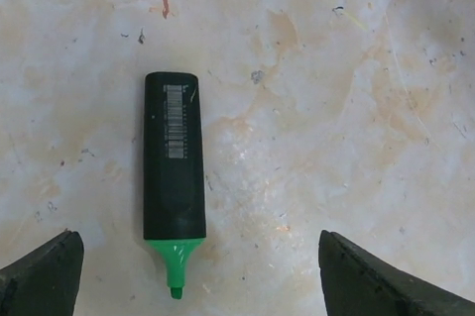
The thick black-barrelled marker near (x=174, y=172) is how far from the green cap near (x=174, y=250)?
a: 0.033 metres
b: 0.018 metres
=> a: 0.033 metres
